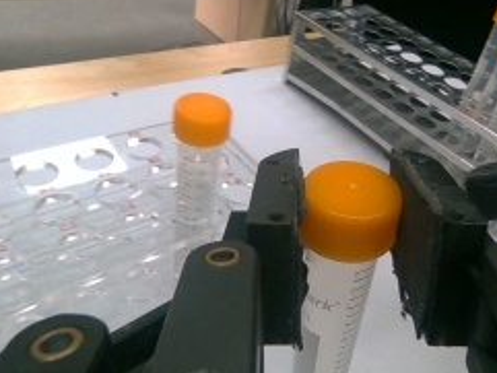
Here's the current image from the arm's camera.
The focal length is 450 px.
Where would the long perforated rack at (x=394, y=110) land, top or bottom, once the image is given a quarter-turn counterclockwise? Top
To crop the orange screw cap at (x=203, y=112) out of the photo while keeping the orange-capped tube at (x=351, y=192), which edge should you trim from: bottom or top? Top
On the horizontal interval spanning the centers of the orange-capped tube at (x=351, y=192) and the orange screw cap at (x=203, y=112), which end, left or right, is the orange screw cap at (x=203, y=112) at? Left
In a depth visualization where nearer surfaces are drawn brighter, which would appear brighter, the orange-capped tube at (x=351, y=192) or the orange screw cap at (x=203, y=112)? The orange-capped tube
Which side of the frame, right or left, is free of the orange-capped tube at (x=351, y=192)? Left
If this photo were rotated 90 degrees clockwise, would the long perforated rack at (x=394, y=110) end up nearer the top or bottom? Bottom
